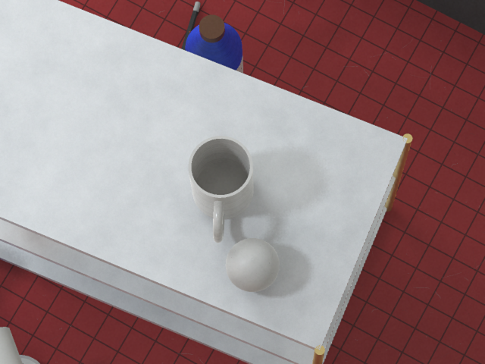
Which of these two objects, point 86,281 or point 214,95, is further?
point 86,281

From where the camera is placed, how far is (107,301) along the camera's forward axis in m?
1.92

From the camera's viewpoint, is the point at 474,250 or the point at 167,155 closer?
the point at 167,155

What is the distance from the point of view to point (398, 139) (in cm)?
168.5

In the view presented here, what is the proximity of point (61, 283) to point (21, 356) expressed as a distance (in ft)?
0.35

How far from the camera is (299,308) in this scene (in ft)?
5.36

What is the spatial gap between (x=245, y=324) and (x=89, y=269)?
7.57 inches

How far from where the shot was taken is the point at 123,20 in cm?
203.8

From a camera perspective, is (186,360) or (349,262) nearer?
(349,262)

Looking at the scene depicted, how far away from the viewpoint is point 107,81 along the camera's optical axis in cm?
170.9

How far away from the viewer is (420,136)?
6.517ft

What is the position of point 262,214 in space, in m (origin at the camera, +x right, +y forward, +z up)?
(0.022, 1.664, -0.035)

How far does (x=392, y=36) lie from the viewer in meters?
2.03

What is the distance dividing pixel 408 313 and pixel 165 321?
302 millimetres

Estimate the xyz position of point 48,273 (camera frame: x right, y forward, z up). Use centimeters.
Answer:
(-24.3, 193.1, -11.4)

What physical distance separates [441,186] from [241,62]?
309 millimetres

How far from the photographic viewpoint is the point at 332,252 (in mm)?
1651
